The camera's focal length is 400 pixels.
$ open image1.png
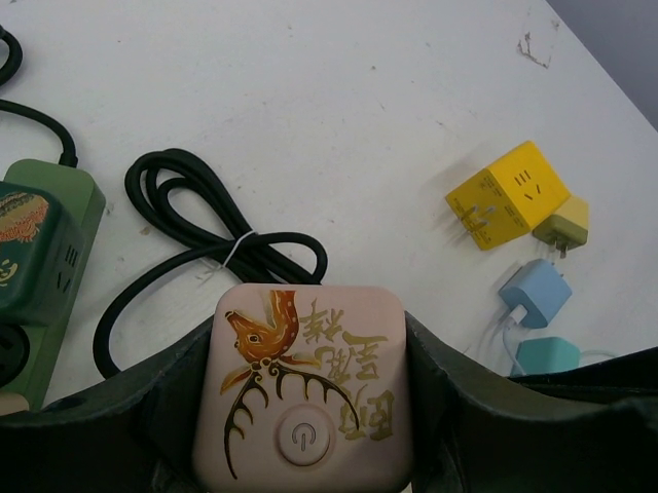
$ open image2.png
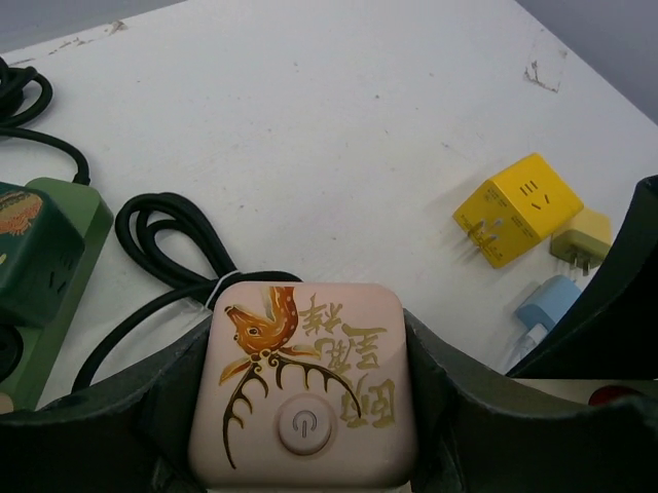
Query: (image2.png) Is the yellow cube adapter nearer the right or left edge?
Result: Right.
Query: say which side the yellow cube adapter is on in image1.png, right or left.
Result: Right.
